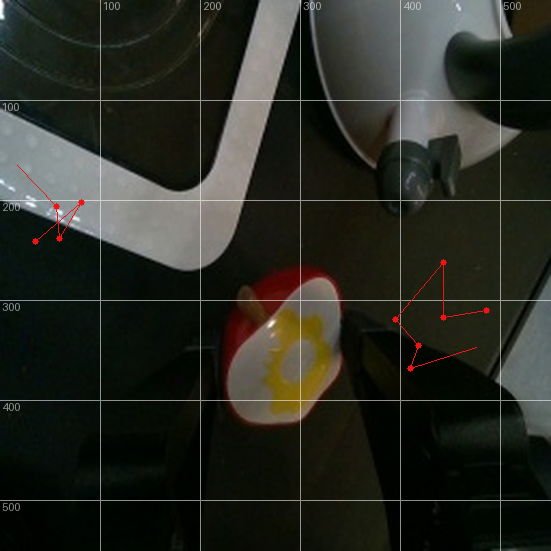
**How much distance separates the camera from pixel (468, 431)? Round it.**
About 7 centimetres.

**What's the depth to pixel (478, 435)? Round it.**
Roughly 7 centimetres.

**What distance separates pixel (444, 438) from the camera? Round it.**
I'd estimate 7 centimetres.

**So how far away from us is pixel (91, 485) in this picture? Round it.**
7 centimetres.

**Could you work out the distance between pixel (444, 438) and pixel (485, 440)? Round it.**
Best guess: 1 centimetre.

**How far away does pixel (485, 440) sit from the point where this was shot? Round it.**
I'd estimate 7 centimetres.

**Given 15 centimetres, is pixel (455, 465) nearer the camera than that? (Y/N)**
Y

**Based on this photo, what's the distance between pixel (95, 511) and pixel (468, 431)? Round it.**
Around 8 centimetres.

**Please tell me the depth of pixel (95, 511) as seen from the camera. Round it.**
Maybe 7 centimetres.

